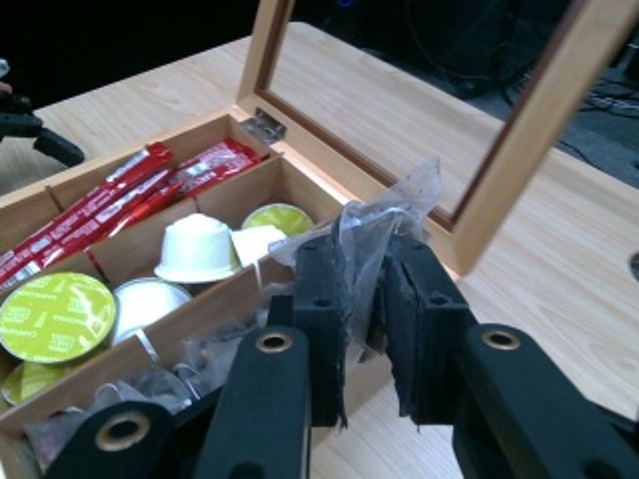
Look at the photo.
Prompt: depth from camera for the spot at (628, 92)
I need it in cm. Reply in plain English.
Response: From the lens, the spot at (628, 92) is about 173.3 cm away.

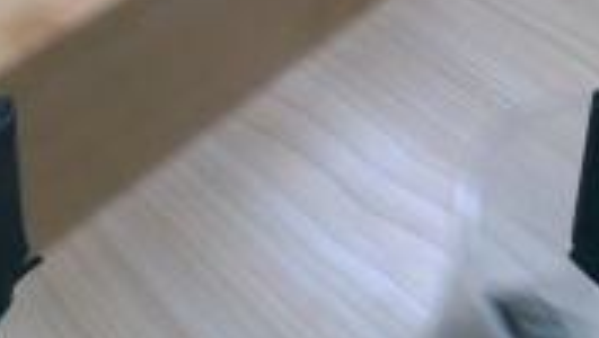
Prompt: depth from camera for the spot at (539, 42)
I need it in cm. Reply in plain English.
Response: From the lens, the spot at (539, 42) is about 28.9 cm away.

